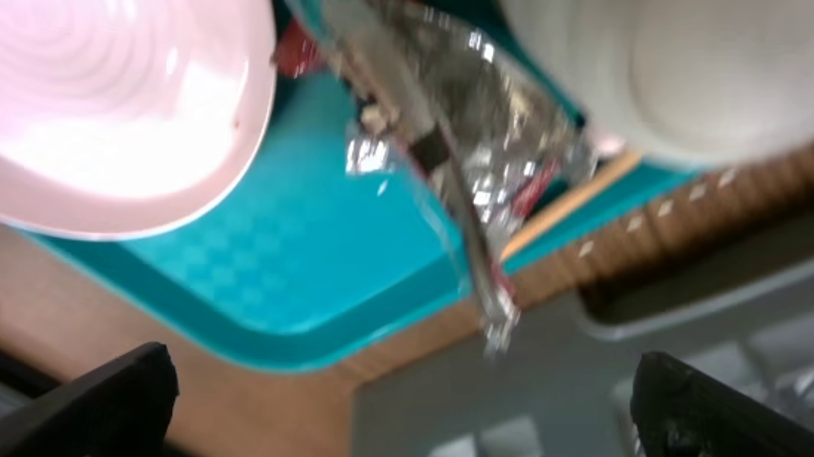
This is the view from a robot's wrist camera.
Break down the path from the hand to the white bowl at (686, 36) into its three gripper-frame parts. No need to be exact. Move the gripper 0.05 metres to the right, 0.06 metres up and 0.01 metres forward.
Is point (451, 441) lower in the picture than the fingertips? Yes.
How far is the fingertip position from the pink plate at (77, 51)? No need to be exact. Roughly 0.17 metres.
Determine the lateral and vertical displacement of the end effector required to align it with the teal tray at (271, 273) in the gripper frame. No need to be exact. The in-plane displacement from the gripper axis to the teal tray at (271, 273) amounts to 0.07 metres to the left and 0.07 metres down.
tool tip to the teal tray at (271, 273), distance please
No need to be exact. About 0.16 metres straight-line.
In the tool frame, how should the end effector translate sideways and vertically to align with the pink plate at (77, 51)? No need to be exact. The in-plane displacement from the gripper axis to the pink plate at (77, 51) amounts to 0.12 metres to the left and 0.04 metres up.
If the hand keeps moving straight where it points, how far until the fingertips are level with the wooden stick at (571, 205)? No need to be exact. 0.10 metres ahead.
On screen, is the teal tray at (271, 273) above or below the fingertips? In the image, the teal tray at (271, 273) is above the fingertips.
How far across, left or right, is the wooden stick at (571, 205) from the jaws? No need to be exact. Approximately 0.06 metres to the right.
